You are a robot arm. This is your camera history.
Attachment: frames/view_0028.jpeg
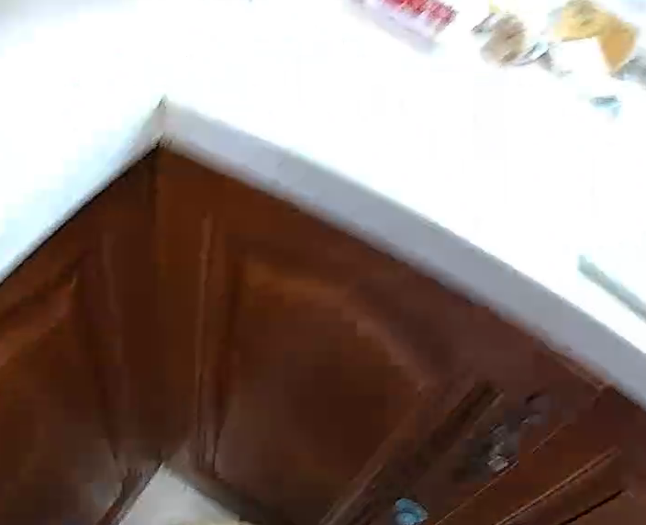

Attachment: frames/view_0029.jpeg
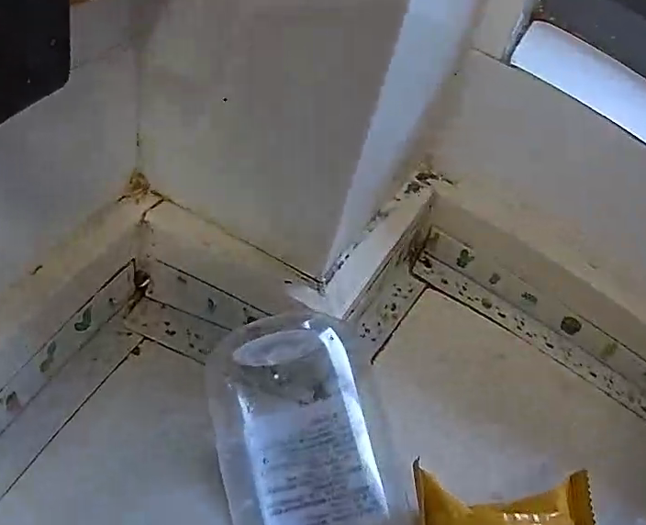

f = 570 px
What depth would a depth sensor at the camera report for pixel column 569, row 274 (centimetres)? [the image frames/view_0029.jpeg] 26.3 centimetres.
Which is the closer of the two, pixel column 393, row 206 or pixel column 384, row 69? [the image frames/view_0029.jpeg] Pixel column 384, row 69 is closer.
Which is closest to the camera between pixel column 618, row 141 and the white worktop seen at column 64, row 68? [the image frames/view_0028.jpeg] The white worktop seen at column 64, row 68 is nearer.
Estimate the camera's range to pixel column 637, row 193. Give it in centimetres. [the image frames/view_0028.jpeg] Roughly 40.3 centimetres.
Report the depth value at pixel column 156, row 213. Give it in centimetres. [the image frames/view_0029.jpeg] Somewhere near 22.3 centimetres.
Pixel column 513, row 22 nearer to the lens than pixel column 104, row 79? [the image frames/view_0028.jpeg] no
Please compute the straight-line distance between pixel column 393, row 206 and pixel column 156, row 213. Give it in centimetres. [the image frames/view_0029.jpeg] About 10.3 centimetres, straight-line.
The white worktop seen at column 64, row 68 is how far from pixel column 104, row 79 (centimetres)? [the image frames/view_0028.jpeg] I'd say 3.7 centimetres.
